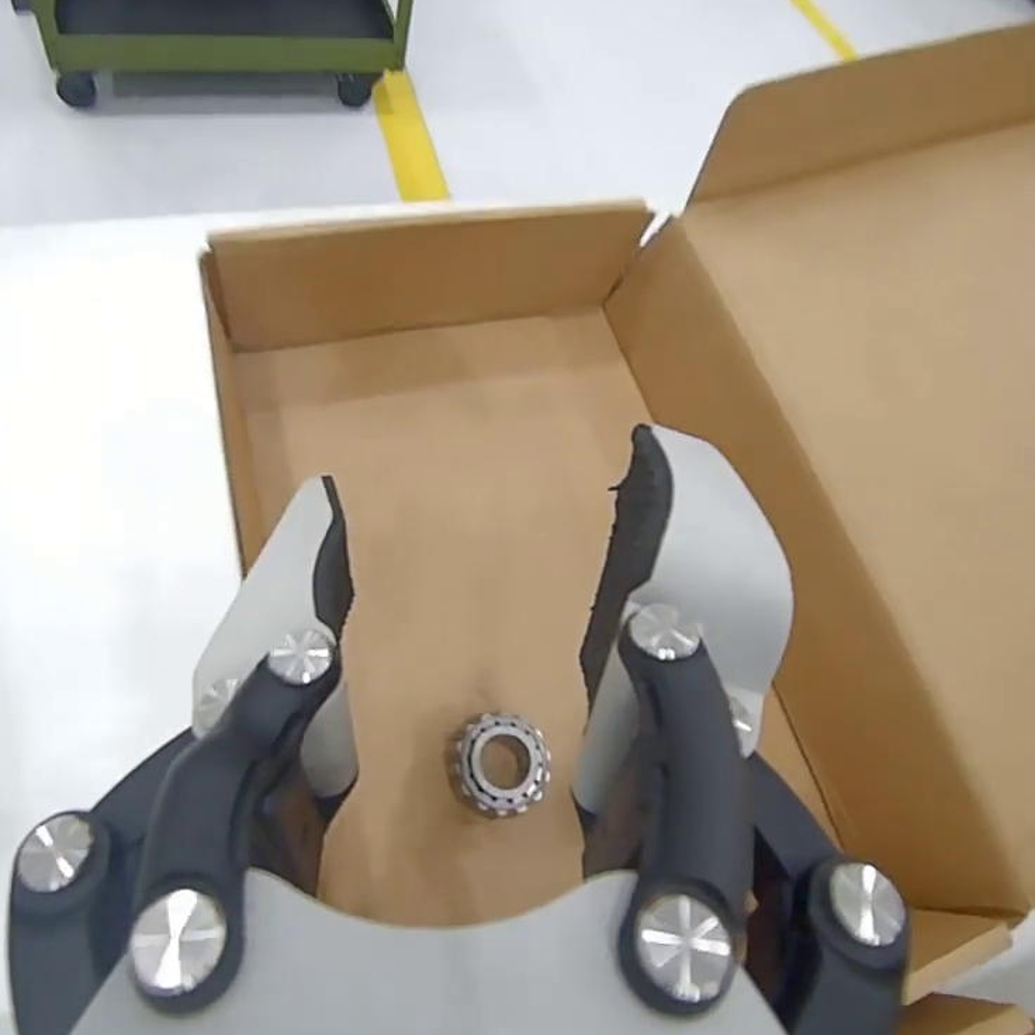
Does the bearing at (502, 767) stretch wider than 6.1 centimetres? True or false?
false
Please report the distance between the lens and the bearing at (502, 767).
The camera is 25.1 centimetres from the bearing at (502, 767).
